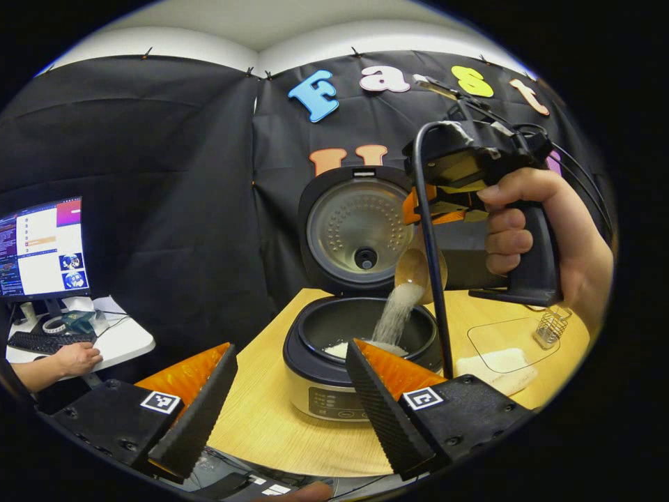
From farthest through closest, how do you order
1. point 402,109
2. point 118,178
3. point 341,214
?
1. point 402,109
2. point 118,178
3. point 341,214

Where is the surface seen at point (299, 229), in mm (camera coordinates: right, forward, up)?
(-58, 363, 42)

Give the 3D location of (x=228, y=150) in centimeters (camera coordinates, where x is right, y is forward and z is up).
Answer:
(-44.6, 79.9, 51.0)

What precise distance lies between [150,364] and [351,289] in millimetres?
927

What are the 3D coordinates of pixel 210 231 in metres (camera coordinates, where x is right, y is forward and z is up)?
(-0.499, 0.789, 0.091)

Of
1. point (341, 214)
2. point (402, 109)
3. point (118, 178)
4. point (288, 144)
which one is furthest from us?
point (288, 144)

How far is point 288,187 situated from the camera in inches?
33.90

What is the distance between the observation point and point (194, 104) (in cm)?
58.8

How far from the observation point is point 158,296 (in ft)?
2.077

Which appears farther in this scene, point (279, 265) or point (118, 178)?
point (279, 265)

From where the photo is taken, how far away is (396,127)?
2.359ft

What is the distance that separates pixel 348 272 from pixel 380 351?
27.3 centimetres

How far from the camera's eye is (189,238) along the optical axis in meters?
0.723

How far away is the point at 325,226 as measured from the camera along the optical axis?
0.365 m

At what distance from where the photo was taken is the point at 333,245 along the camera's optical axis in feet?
1.251

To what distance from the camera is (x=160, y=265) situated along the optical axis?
637mm

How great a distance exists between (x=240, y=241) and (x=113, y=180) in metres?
0.617

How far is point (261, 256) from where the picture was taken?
961 mm

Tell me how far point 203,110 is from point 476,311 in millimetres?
1329

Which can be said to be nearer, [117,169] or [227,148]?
[117,169]

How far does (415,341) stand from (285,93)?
123.3 cm

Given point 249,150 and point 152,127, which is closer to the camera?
point 152,127

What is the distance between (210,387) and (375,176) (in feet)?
1.068
